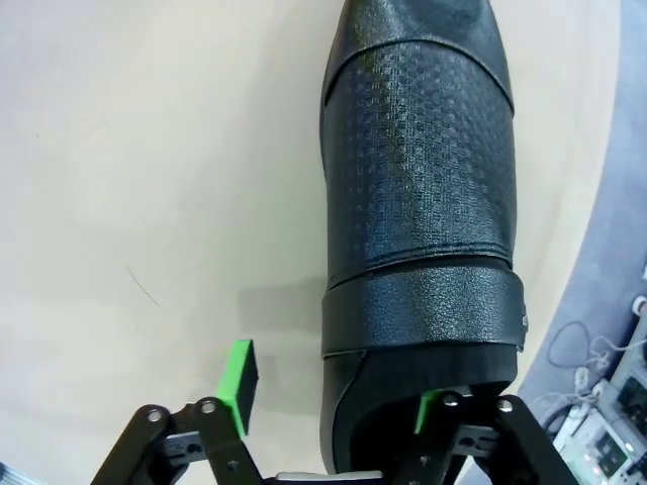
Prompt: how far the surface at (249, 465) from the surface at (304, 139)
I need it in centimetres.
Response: 13.6 cm

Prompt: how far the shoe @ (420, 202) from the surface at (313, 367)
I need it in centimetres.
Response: 13.7 cm

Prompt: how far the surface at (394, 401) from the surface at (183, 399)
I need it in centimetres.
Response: 17.2 cm

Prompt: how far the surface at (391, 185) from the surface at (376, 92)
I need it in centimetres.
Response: 3.4 cm

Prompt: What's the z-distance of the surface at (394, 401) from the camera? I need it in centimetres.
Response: 9.8 cm

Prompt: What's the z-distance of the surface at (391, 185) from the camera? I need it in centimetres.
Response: 11.0 cm

